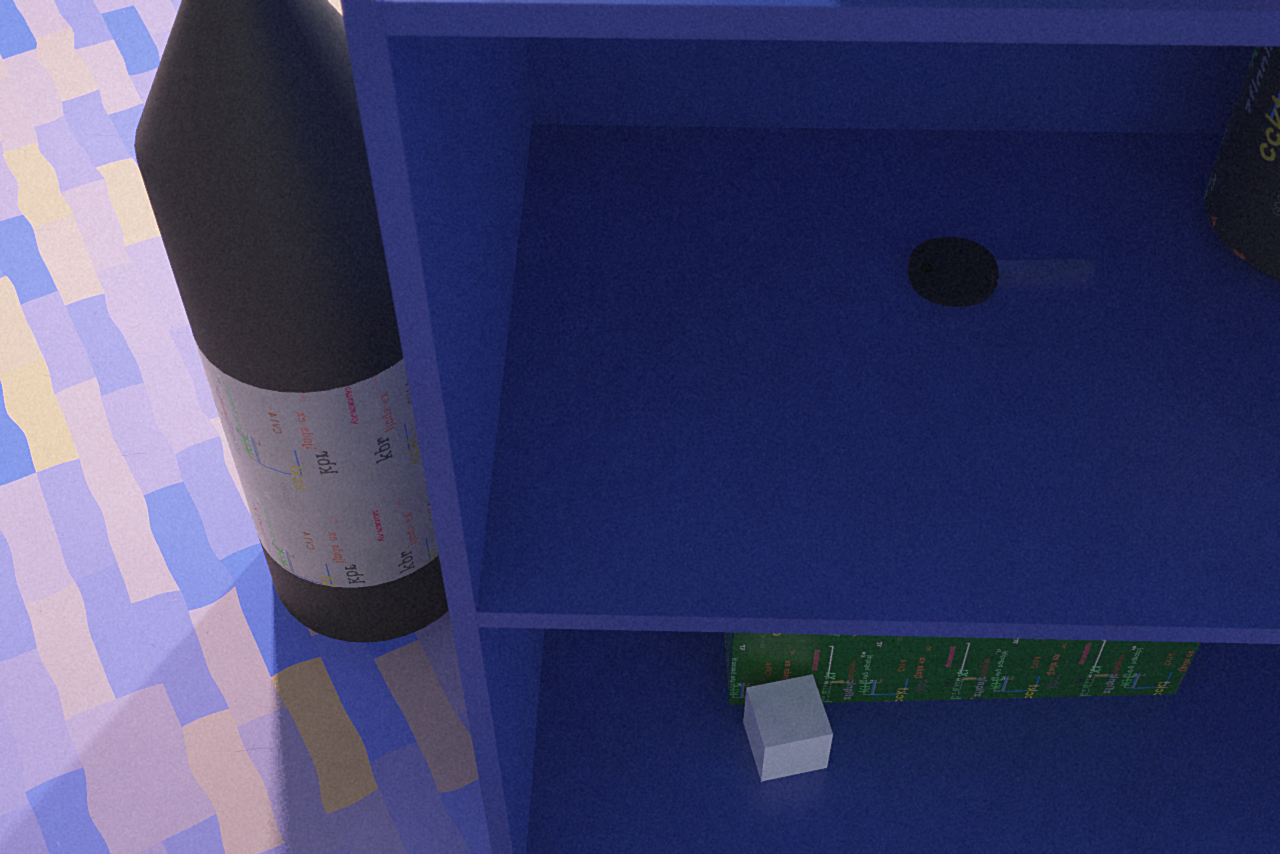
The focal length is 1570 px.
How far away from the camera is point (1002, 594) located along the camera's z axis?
0.42m

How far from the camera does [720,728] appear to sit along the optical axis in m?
0.61

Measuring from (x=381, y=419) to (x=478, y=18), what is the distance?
289 millimetres

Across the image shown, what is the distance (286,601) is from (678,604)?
0.28m

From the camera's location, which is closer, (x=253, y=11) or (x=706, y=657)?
(x=253, y=11)

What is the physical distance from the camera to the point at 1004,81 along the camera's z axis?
0.53m

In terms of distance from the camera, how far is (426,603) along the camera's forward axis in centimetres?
64.0

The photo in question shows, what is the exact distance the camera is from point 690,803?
59.1 cm

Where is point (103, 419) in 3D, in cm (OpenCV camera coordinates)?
(-24.7, -0.3, 72.4)

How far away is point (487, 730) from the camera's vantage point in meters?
0.47

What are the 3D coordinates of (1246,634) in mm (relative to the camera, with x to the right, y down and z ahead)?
(160, 55, 416)

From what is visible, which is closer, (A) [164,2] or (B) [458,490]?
(B) [458,490]

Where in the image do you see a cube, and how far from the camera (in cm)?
(787, 727), 58.2 cm

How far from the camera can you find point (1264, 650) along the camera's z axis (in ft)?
2.08

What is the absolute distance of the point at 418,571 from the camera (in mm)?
622

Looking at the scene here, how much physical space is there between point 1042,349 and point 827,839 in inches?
8.28

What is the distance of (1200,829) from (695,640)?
0.665ft

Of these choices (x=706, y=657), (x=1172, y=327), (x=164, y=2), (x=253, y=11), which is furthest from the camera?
(x=164, y=2)
